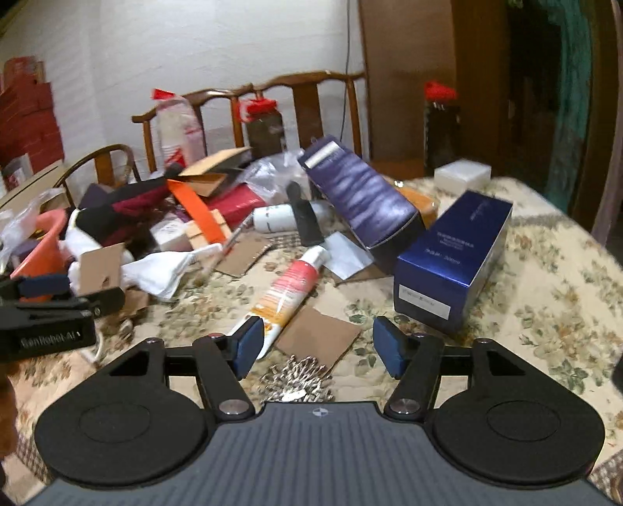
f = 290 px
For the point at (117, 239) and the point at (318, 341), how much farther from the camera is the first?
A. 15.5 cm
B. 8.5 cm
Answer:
B. 8.5 cm
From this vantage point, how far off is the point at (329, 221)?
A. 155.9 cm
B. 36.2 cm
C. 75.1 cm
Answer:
B. 36.2 cm
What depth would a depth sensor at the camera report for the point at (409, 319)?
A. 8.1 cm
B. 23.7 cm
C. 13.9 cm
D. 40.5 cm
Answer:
B. 23.7 cm
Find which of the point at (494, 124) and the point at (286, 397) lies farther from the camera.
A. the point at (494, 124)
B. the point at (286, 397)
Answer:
A. the point at (494, 124)
